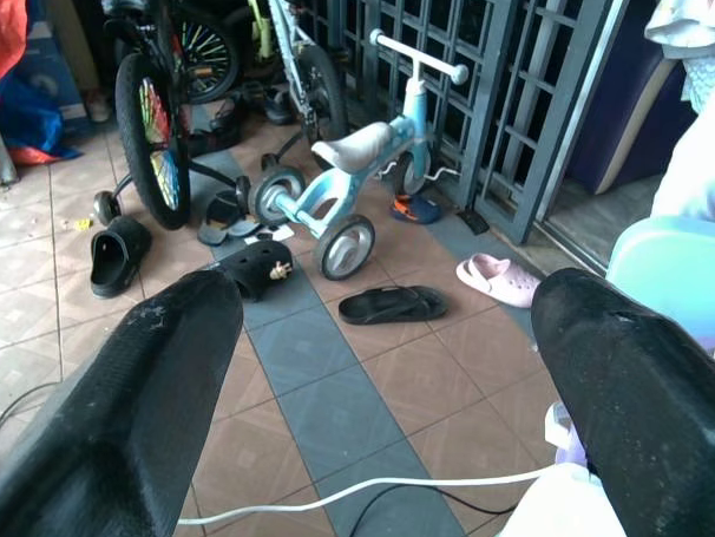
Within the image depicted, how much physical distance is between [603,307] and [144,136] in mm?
1125

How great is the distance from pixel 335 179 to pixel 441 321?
0.445 meters

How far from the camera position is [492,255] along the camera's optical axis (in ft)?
4.061

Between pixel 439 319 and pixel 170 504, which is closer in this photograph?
pixel 170 504

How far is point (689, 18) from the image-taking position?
915mm

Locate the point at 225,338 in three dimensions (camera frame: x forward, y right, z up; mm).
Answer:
(93, -26, -14)

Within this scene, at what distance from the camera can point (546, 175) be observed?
1.104 metres

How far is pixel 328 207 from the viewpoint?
4.157 ft

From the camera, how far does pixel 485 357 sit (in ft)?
3.390

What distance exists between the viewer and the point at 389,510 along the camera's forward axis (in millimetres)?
828

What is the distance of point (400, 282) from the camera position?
46.26 inches

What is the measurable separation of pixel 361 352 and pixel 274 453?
0.278m

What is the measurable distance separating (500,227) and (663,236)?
3.088ft

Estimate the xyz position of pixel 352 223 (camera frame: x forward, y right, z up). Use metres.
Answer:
(1.100, -0.013, 0.103)

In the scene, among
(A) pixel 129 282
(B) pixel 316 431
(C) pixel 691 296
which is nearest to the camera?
(C) pixel 691 296

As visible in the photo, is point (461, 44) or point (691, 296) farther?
point (461, 44)

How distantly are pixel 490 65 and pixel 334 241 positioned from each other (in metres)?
0.551

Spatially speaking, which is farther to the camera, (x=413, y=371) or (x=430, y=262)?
(x=430, y=262)

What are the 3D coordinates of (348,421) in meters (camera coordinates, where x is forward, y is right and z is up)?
(0.935, -0.018, -0.303)

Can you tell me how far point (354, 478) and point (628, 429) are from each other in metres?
0.875

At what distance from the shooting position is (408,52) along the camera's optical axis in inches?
45.39

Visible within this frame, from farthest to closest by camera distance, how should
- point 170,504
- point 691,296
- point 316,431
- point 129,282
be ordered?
point 129,282
point 316,431
point 691,296
point 170,504

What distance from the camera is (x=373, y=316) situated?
1.078m
